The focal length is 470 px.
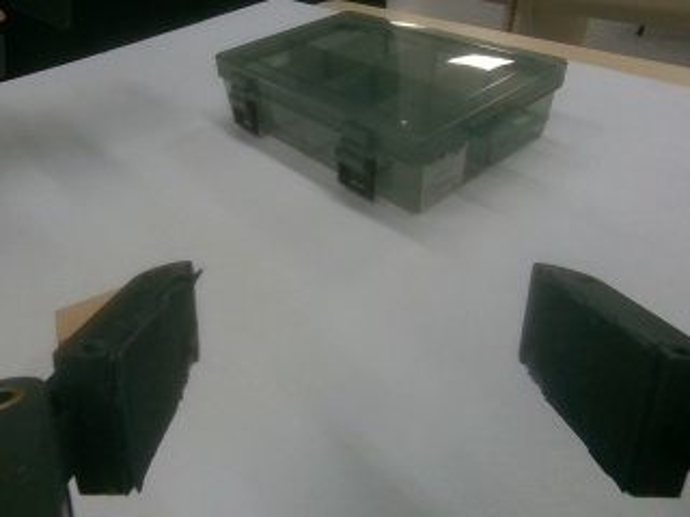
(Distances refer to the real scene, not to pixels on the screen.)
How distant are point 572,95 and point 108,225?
33.6 centimetres

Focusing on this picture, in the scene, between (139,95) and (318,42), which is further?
(139,95)

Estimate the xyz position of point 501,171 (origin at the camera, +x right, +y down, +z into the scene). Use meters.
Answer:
(0.094, -0.053, 0.288)

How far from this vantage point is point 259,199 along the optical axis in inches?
10.95

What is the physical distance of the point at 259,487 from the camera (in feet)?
0.51

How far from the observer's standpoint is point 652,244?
0.772 ft

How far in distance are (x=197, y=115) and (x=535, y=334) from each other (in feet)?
1.11

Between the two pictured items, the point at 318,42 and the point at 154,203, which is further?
the point at 318,42

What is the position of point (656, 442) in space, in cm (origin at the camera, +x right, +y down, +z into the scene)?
(4.5, 2.7, 7.1)

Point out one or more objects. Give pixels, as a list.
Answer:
- box [391,98]
- block [83,313]

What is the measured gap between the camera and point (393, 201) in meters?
0.26

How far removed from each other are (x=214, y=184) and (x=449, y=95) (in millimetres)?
151

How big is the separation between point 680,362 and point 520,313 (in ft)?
0.47

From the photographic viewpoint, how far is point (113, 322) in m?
0.07

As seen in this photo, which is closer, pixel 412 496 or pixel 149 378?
pixel 149 378

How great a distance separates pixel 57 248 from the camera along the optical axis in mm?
251

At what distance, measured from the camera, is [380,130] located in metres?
0.24

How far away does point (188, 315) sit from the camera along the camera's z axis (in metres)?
0.09
